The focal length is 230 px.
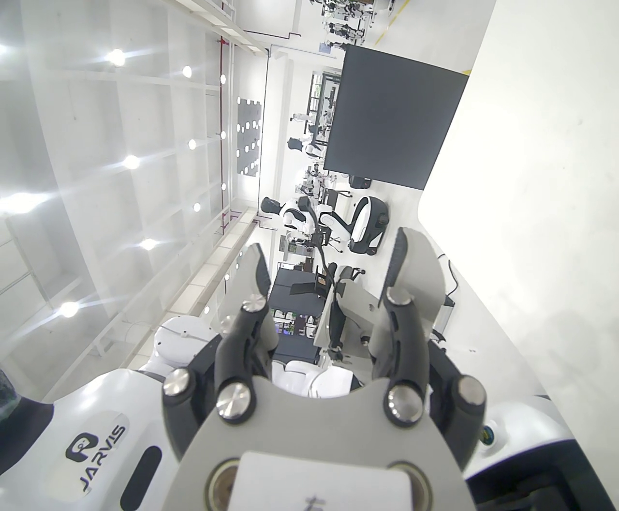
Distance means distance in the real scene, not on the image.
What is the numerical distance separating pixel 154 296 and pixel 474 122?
6.243 metres

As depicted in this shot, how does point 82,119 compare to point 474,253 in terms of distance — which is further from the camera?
point 82,119

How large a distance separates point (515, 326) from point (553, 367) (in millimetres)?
59

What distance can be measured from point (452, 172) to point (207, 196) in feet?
22.485

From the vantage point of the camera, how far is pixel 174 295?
562.8 centimetres

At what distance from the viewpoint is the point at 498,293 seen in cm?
30.8

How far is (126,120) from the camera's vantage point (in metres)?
3.776

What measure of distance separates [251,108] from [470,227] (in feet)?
23.789

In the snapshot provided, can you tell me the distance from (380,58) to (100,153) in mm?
4513

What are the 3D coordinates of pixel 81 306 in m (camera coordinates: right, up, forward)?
(-3.938, -1.022, 3.527)

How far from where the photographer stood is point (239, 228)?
22.754 feet

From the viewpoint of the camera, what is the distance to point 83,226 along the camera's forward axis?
11.202 ft

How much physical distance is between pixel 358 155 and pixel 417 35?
267.4 cm

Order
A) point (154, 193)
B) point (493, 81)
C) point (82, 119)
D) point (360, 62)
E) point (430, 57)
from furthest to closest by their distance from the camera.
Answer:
1. point (154, 193)
2. point (82, 119)
3. point (430, 57)
4. point (360, 62)
5. point (493, 81)

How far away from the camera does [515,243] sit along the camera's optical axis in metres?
0.294

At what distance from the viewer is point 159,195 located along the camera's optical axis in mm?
4772

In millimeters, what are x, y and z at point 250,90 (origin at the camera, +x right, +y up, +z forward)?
(-1857, 4234, 6223)

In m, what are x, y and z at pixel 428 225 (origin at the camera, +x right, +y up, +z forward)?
(0.243, 0.043, 0.513)

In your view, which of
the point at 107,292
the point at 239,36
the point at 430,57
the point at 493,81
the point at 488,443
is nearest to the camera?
the point at 493,81

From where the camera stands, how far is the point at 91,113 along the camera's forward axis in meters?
3.235

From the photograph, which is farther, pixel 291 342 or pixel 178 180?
pixel 178 180

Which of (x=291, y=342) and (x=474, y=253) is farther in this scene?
(x=291, y=342)

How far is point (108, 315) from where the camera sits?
402.6cm
